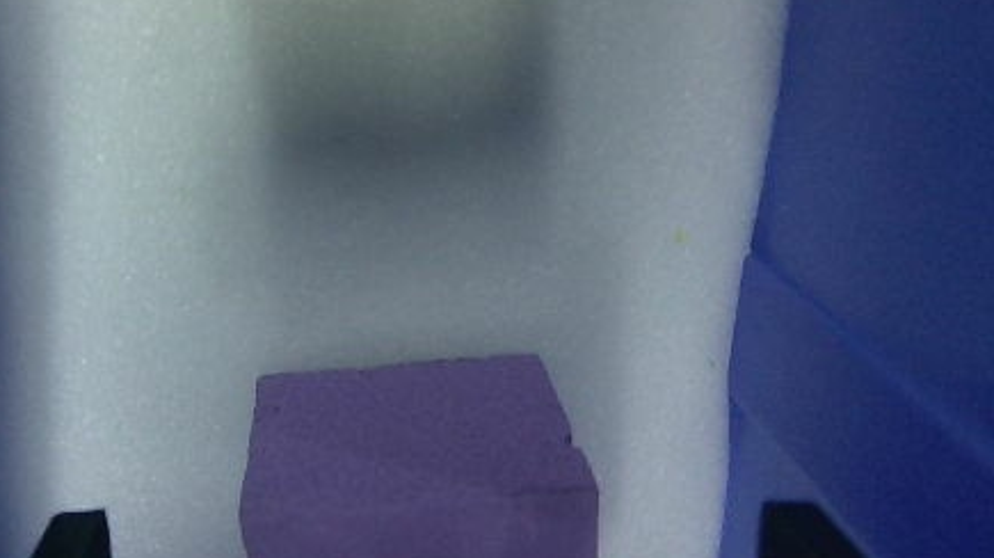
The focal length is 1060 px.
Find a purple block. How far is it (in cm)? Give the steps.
Position in the image: (426, 520)
Opposite edges: (243, 530), (597, 526)
Apparent size = sqrt((597 - 243)^2 + (530 - 526)^2) = 354 px
Real size: about 6.2 cm
Distance from the camera = focal length * real size / apparent size = 1060 * 6.2 / 354 = 18.6 cm
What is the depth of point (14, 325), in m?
0.228
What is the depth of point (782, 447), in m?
0.207
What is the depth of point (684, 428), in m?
0.233
